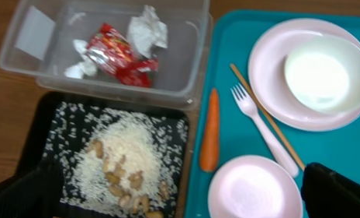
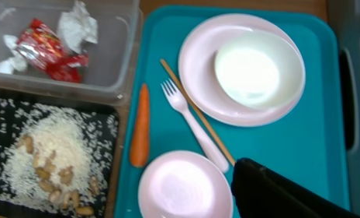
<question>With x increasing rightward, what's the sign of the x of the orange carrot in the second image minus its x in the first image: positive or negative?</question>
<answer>negative</answer>
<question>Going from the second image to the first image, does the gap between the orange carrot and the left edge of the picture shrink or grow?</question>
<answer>grow</answer>
